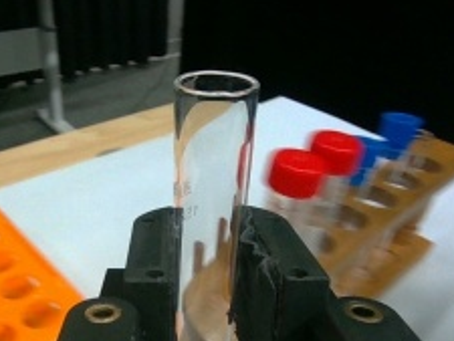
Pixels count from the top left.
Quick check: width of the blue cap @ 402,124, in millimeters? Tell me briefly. The true width of the blue cap @ 402,124 is 17 millimetres.
